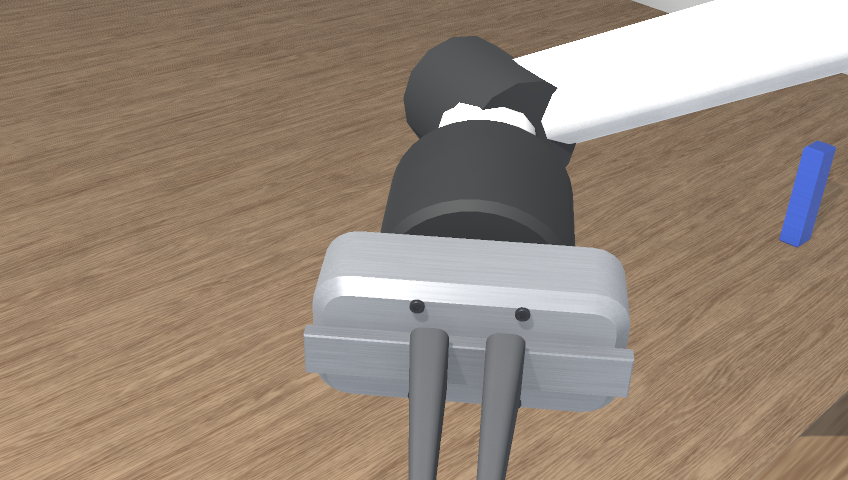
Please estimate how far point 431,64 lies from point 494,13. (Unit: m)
3.50
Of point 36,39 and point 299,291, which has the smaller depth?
point 299,291
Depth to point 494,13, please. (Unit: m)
3.90
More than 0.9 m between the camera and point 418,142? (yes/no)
no
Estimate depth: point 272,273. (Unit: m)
2.14
